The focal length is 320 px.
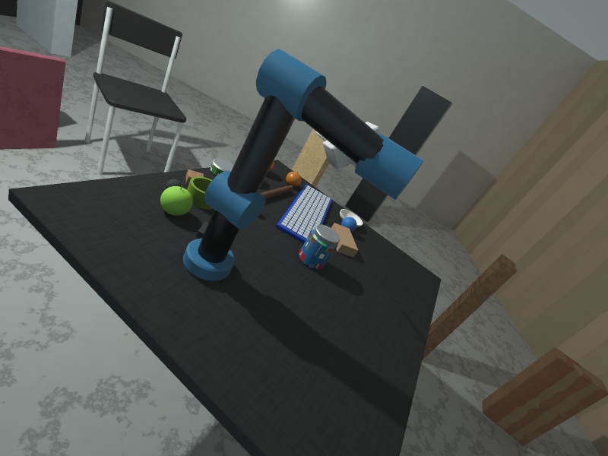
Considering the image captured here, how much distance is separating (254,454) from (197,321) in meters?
0.23

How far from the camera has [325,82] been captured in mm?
543

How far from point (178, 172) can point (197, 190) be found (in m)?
0.17

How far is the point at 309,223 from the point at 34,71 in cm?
163.8

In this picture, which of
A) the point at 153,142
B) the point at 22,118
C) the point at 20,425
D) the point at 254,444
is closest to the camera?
the point at 254,444

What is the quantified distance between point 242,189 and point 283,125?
0.456 ft

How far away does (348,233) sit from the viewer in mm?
1127

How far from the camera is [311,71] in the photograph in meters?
0.51

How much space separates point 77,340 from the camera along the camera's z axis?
1.13m

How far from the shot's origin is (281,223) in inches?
39.20

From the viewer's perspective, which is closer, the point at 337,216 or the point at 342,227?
the point at 342,227

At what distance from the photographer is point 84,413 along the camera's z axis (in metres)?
0.98

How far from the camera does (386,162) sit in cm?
53.5

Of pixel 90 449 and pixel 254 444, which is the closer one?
pixel 254 444

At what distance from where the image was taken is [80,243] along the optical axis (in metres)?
0.61

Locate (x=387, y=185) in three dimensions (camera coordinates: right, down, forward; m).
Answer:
(0.142, -0.072, 0.549)

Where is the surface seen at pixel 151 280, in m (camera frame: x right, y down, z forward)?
(-0.291, 0.100, 0.616)

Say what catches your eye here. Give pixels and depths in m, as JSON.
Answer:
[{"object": "jar", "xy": [319, 247], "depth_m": 0.866}, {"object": "box", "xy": [346, 241], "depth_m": 1.071}, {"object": "keyboard", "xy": [305, 213], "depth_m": 1.128}]
